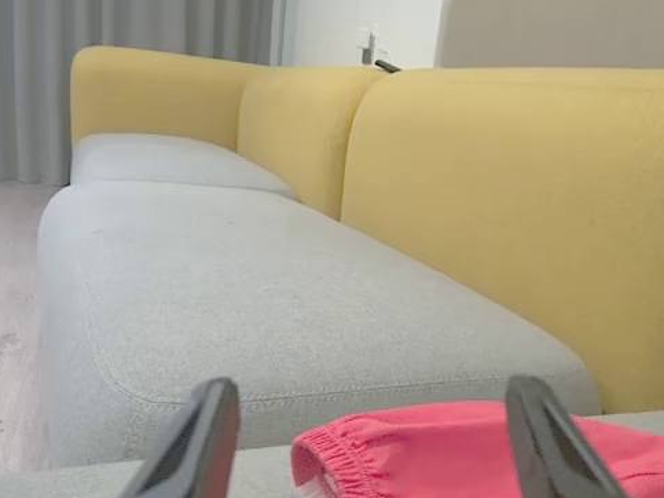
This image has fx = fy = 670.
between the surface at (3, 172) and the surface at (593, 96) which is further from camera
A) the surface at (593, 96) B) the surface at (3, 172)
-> B
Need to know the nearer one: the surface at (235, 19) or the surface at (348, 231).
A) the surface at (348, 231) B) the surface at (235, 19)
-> A
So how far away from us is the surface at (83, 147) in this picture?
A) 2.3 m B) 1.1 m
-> A
